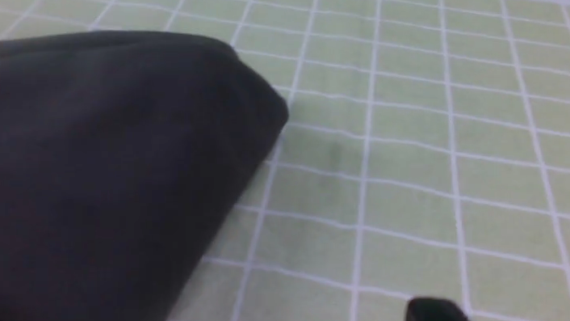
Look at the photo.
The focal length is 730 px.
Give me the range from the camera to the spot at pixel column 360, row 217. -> Approximately 35.9 cm.
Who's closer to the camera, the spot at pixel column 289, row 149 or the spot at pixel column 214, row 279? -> The spot at pixel column 214, row 279.
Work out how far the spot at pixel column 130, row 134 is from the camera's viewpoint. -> Approximately 31.0 cm.
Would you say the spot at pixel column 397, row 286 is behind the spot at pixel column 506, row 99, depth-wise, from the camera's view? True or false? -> False.
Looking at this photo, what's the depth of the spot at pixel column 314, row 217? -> Approximately 35.6 cm.
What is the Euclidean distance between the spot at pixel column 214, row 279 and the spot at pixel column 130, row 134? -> Approximately 7.2 cm.
